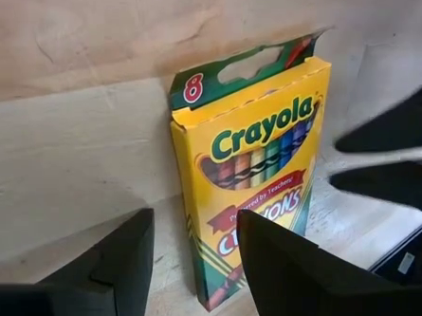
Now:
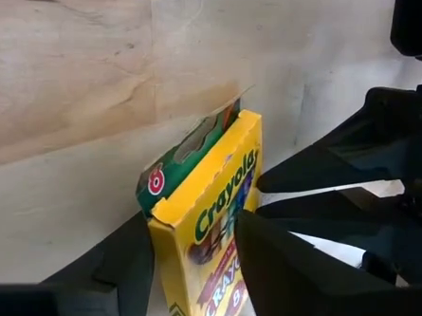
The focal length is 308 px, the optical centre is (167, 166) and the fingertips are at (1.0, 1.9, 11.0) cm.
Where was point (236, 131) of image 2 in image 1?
[295, 72]
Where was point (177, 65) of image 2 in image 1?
[247, 2]
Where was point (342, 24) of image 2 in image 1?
out of view
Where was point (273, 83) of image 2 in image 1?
[336, 38]
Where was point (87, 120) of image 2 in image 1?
[152, 53]
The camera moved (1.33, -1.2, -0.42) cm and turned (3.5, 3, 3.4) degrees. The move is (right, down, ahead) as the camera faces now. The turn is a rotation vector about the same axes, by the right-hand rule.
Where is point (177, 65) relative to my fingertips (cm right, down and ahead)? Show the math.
In image 1: (247, 2)
Lens distortion: small
Without the rotation = (247, 2) rotated by (-3.5, -3, -3.4) degrees = (219, 23)
Shift in x = 219 - 177 = 42 px
Pixels from centre = 219 - 167 = 52 px
Depth = (focal length × move right - pixels from centre × move ahead) / shift = (308 × 1.33 - 52 × (-0.42)) / 42 = (409.64 - (-21.84)) / 42 = 431.48 / 42 = 10.3 cm
Right of the camera = (x - centre x) × depth / focal length = (177 - 167) × 10.3 / 308 = 0.3 cm
Down from the camera = (y - centre y) × depth / focal length = (65 - 166) × 10.3 / 308 = -3.4 cm
From the fingertips = (right, down, depth) - fingertips = (0.3, -3.4, 10.3) - (1.0, 1.9, 11.0) = (-0.7, -5.3, -0.7) cm
Between the fingers? no
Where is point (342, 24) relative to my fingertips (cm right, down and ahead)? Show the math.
In image 1: out of view, so can't triangulate
Estimated depth ≈ 16.1 cm
Right of the camera ≈ 9.3 cm
Down from the camera ≈ -7.6 cm
From the fingertips = (right, down, depth) - fingertips = (9.3, -7.6, 16.1) - (1.0, 1.9, 11.0) = (8.3, -9.5, 5.1) cm
Between the fingers? no
